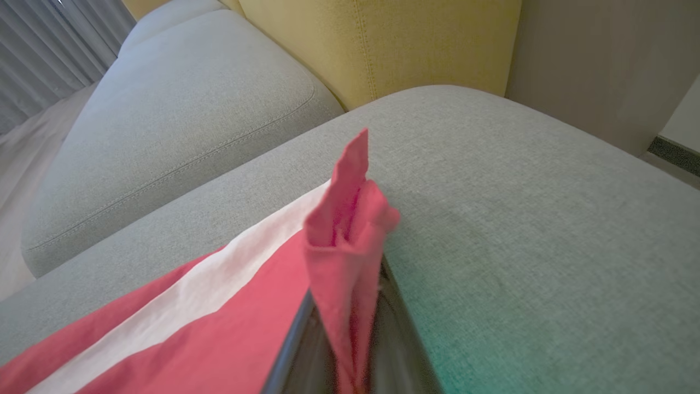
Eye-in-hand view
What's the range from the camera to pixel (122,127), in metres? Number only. 0.447
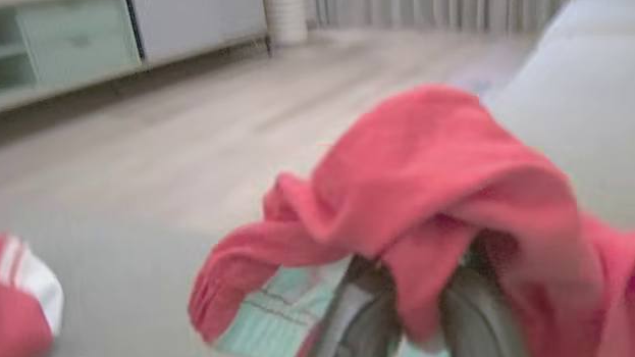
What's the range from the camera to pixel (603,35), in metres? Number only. 1.178
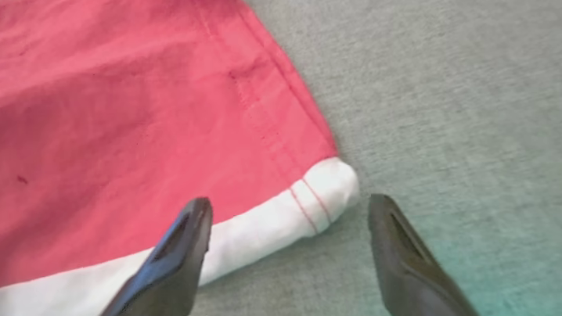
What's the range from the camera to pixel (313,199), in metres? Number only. 0.107
